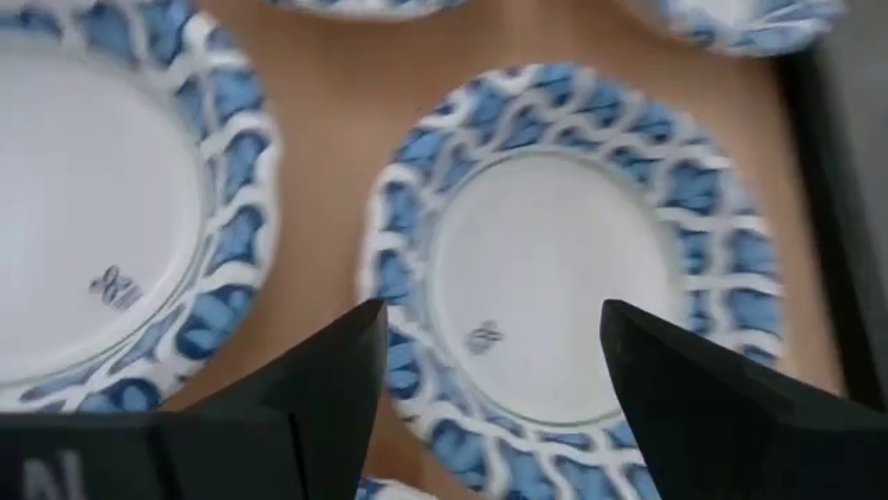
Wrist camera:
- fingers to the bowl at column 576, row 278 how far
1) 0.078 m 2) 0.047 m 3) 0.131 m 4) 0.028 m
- 3
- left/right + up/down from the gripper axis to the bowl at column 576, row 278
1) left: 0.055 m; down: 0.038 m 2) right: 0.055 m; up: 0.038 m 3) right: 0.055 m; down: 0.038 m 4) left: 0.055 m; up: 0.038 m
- 3
